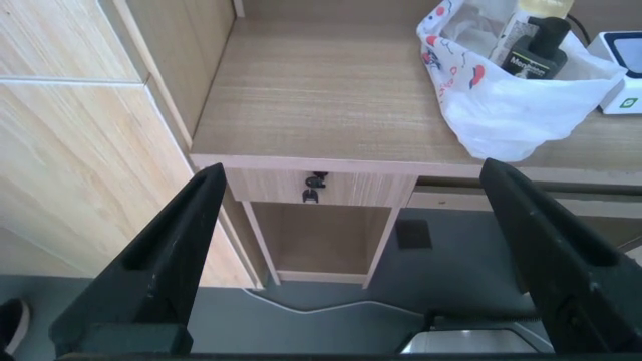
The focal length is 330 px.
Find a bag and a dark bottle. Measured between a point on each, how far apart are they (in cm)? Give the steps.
Bag: at (507, 111), depth ~ 36.5 cm
Dark bottle: at (536, 59), depth ~ 40.0 cm
Offset across the image ~ 9.2 cm
Depth offset = 40.0 - 36.5 = 3.5 cm
Straight-line distance = sqrt(offset across the image**2 + depth offset**2) = sqrt(9.2**2 + 3.5**2) = 9.8 cm
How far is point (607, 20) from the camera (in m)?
0.631
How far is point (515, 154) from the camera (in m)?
0.415
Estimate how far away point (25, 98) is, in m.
0.366
